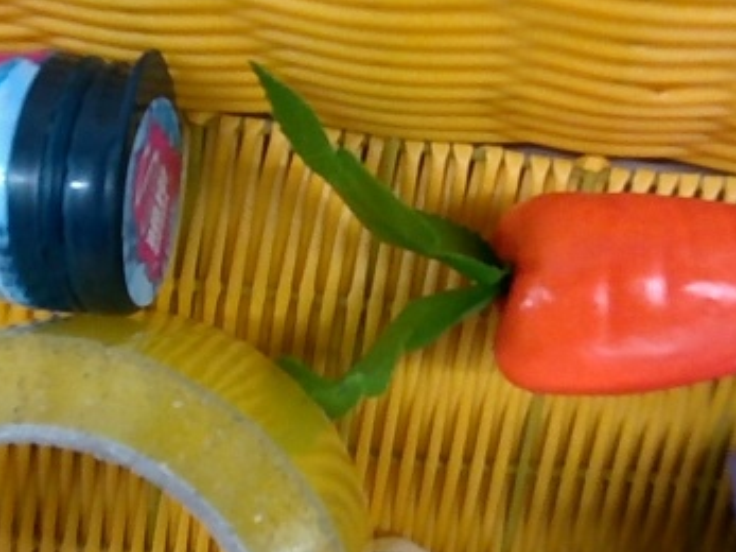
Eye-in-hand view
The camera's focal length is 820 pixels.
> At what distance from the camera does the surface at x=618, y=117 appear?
I'd say 16.1 cm.
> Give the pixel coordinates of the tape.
x=15, y=519
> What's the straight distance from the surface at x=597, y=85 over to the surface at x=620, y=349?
About 5.0 cm, straight-line.
